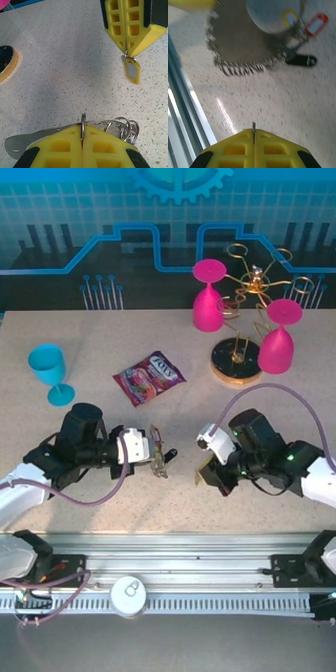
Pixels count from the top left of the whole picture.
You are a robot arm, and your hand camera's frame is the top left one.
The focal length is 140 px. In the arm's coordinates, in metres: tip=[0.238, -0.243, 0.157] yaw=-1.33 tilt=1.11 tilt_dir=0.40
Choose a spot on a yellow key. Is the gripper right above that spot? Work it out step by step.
Yellow key: at (132, 70)
Where the gripper would land: (111, 159)
Gap right in the image: about 0.046 m
Gap up in the image: about 0.072 m
Image right, in the arm's axes = (cos(yaw), sin(yaw)) = (cos(-1.33), sin(-1.33)) = (0.238, -0.971)
Image up, in the arm's axes = (-sin(yaw), cos(yaw)) = (0.971, 0.238)
Move = gap right * image right + gap up * image up = 0.046 * (0.238, -0.971) + 0.072 * (0.971, 0.238) = (0.081, -0.028) m
Target = tip + move = (0.238, -0.243) + (0.081, -0.028) = (0.319, -0.271) m
Distance to move = sqrt(0.081^2 + (-0.028)^2) = 0.086 m
Lined up (within 0.02 m)? 0.086 >= 0.02, so no
